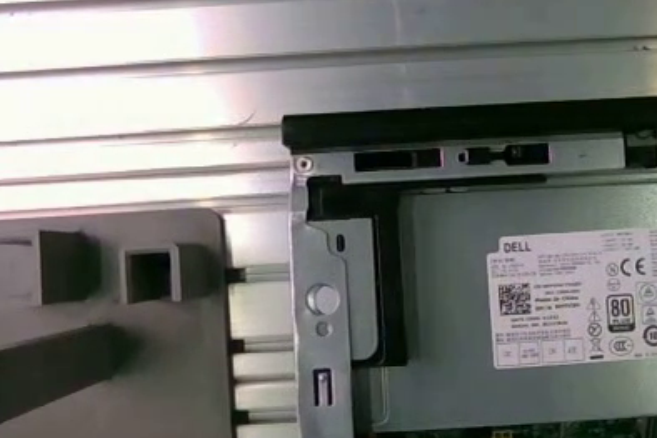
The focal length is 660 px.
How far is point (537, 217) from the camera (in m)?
0.214
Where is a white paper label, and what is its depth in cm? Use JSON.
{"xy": [586, 295], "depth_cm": 21.4}
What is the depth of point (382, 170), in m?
0.205
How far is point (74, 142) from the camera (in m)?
0.377
